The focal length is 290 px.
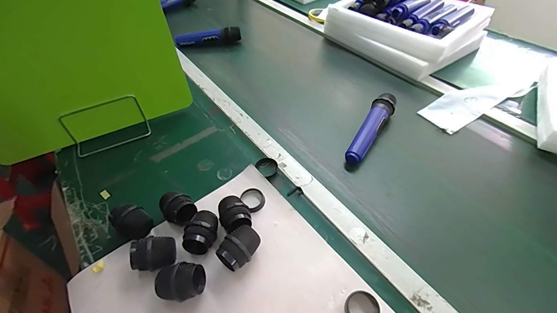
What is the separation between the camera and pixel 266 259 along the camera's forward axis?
1.416 feet

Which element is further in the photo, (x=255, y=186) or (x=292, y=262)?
(x=255, y=186)

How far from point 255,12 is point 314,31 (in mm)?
245

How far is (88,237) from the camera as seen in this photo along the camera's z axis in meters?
0.487

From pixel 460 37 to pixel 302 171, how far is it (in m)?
0.552

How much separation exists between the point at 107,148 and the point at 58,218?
2.600 feet

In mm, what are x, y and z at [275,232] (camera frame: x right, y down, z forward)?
(-4, 121, 465)

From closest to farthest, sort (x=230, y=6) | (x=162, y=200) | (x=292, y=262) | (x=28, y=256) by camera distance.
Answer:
(x=292, y=262) → (x=162, y=200) → (x=28, y=256) → (x=230, y=6)

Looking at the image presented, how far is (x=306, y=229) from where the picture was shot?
0.468 metres

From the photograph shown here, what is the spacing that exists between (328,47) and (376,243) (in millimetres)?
687

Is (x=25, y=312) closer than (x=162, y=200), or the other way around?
(x=162, y=200)

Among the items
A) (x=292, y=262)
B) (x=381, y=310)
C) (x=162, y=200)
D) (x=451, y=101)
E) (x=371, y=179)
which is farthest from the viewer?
(x=451, y=101)

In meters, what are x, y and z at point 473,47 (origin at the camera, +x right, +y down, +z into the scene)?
(0.548, -0.307, 0.819)

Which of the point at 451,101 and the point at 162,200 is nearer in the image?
the point at 162,200

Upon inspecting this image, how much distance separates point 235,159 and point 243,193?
9.7 cm

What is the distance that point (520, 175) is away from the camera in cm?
55.9

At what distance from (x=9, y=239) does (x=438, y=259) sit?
1.001 m

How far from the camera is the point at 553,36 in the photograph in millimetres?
1948

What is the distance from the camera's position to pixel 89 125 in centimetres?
64.7

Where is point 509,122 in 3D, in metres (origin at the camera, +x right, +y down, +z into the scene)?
(0.495, -0.072, 0.624)

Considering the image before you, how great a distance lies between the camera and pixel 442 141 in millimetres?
603

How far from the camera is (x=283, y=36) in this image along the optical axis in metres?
0.961

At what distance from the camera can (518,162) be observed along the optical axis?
0.570m
